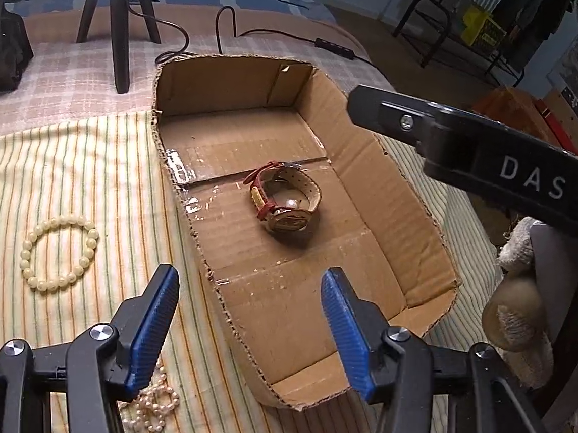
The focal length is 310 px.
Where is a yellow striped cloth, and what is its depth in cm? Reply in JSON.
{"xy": [23, 181], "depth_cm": 20.9}
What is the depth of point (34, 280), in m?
0.170
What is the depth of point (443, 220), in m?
0.309
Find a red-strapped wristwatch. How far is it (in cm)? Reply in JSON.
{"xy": [281, 212], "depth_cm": 23.0}
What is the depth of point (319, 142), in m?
0.313
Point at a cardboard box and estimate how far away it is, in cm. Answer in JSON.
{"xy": [228, 115], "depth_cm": 30.3}
